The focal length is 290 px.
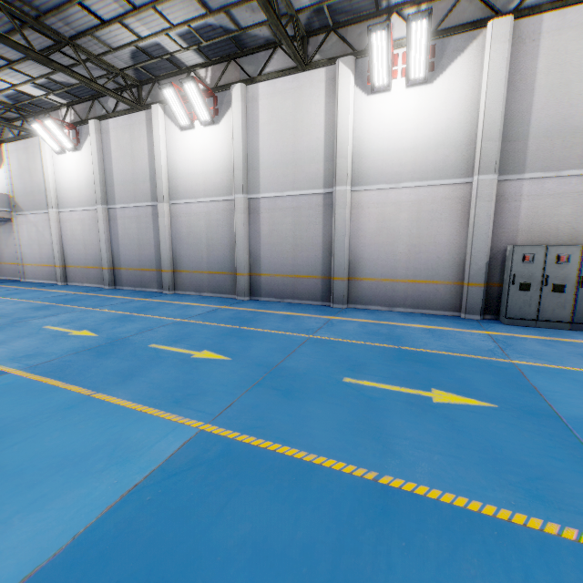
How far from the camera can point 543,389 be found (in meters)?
4.41

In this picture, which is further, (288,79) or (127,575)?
(288,79)

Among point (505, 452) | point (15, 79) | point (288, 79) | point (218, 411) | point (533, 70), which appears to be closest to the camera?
point (505, 452)

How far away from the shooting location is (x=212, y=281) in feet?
41.2

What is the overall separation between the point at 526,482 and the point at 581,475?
1.95 feet

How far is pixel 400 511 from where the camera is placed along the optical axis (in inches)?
93.2

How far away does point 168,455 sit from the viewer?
9.85 ft

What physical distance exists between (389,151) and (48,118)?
15256 millimetres

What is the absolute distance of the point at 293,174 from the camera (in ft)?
34.5

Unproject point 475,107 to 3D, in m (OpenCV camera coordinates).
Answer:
(5.19, -5.17, 8.20)

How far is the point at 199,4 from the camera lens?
8.48m

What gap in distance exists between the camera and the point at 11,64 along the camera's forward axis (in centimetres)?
1133

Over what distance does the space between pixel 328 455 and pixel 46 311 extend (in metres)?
10.9

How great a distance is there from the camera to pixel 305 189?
10422mm

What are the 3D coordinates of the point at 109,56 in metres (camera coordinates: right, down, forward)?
(-6.81, -8.82, 10.92)

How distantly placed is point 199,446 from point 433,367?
4.10m

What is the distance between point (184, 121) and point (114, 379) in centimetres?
1084

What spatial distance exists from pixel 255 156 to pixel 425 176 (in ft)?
19.9

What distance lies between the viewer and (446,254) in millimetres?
8984

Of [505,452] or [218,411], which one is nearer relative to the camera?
[505,452]

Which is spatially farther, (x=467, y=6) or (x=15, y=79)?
(x=15, y=79)

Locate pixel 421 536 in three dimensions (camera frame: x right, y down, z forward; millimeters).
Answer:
(965, 1817, 2166)

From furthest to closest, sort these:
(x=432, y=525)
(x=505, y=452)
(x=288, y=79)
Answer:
1. (x=288, y=79)
2. (x=505, y=452)
3. (x=432, y=525)
